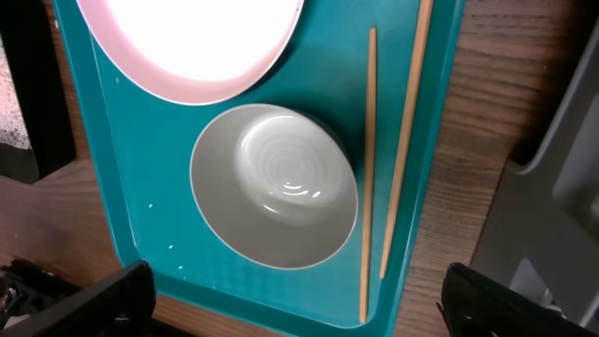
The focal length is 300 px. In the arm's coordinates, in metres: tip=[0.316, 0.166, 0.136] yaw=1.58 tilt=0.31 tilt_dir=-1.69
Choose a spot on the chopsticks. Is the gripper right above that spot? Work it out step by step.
Chopsticks: at (370, 168)
Going straight down, the gripper lands at: (357, 145)
Offset right in the picture ≈ 0.011 m
Offset up in the picture ≈ -0.015 m
Picture right, in the arm's axes = (cos(yaw), sin(yaw)) = (cos(1.58), sin(1.58)) = (-0.009, 1.000)
Picture up, in the arm's axes = (-sin(yaw), cos(yaw)) = (-1.000, -0.009)
Move = offset right × picture right + offset up × picture up = 0.011 × (-0.009, 1.000) + (-0.015) × (-1.000, -0.009) = (0.015, 0.011) m
Target = tip + move = (0.316, 0.166) + (0.015, 0.011) = (0.331, 0.177) m
Distance to move = √(0.015² + 0.011²) = 0.019 m
Lined up (within 0.02 m)? 0.019 < 0.02, so yes
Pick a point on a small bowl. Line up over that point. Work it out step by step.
Small bowl: at (276, 188)
Going straight down, the gripper lands at: (357, 145)
Offset right in the picture ≈ -0.061 m
Offset up in the picture ≈ -0.042 m
Picture right, in the arm's axes = (cos(yaw), sin(yaw)) = (cos(1.58), sin(1.58)) = (-0.009, 1.000)
Picture up, in the arm's axes = (-sin(yaw), cos(yaw)) = (-1.000, -0.009)
Move = offset right × picture right + offset up × picture up = -0.061 × (-0.009, 1.000) + (-0.042) × (-1.000, -0.009) = (0.043, -0.061) m
Target = tip + move = (0.316, 0.166) + (0.043, -0.061) = (0.359, 0.105) m
Distance to move = √(0.043² + (-0.061)²) = 0.075 m
Lined up already (within 0.02 m)? 0.075 ≥ 0.02, so no
